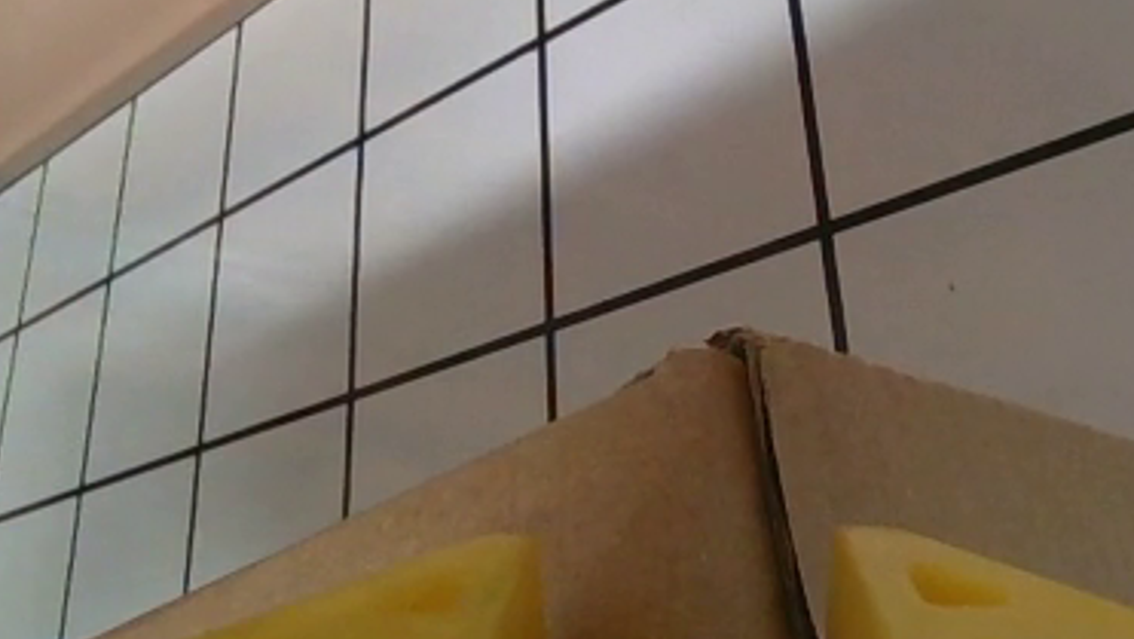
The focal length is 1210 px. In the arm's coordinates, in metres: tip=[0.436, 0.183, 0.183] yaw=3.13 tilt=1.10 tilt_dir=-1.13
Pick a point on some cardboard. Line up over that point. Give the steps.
Cardboard: pixel (667, 499)
Going straight down, the gripper lands at: (689, 599)
Error right in the picture ≈ -0.002 m
Error up in the picture ≈ 0.008 m
Picture right, in the arm's axes = (cos(yaw), sin(yaw)) = (cos(3.13), sin(3.13)) = (-1.000, 0.012)
Picture up, in the arm's axes = (-sin(yaw), cos(yaw)) = (-0.012, -1.000)
Move = error right × picture right + error up × picture up = -0.002 × (-1.000, 0.012) + 0.008 × (-0.012, -1.000) = (0.002, -0.008) m
New position = tip + move = (0.436, 0.183) + (0.002, -0.008) = (0.438, 0.175) m
Length of the move = √(0.002² + (-0.008)²) = 0.008 m
Lined up to begin with (within 0.02 m)? 0.008 < 0.02, so yes
